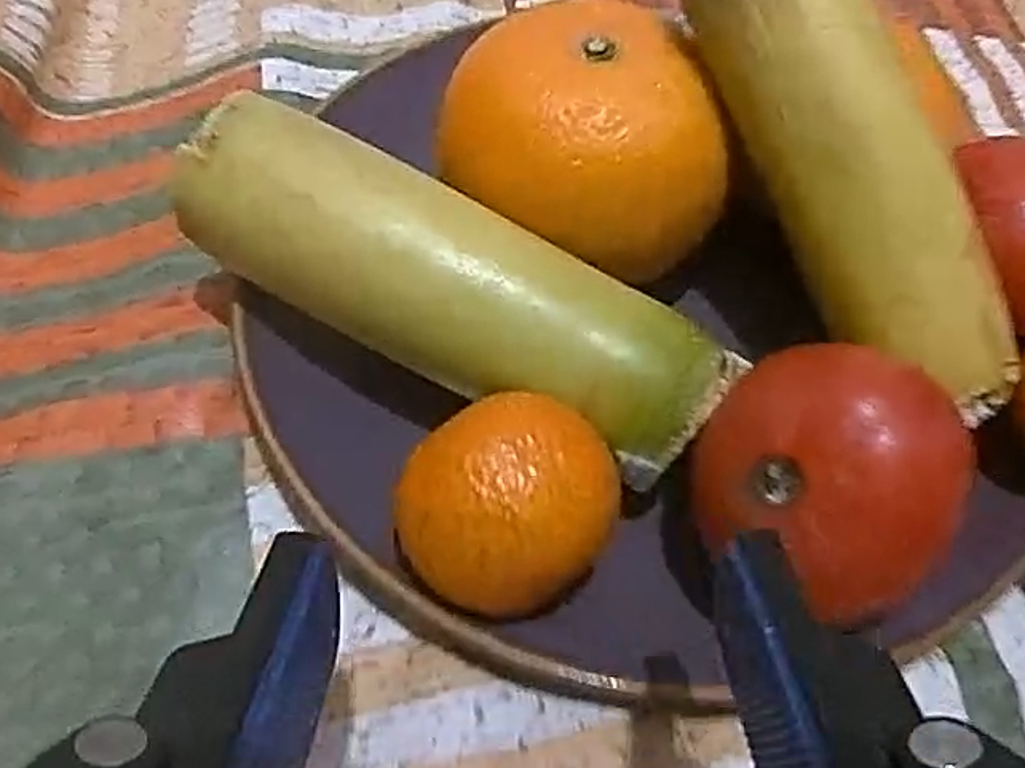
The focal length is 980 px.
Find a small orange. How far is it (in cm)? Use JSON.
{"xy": [508, 498], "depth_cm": 14.9}
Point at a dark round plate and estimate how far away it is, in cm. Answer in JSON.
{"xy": [339, 419], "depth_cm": 18.5}
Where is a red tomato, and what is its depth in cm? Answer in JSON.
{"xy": [835, 447], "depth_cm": 14.7}
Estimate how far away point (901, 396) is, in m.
0.150
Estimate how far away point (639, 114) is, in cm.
19.2
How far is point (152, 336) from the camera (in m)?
0.206
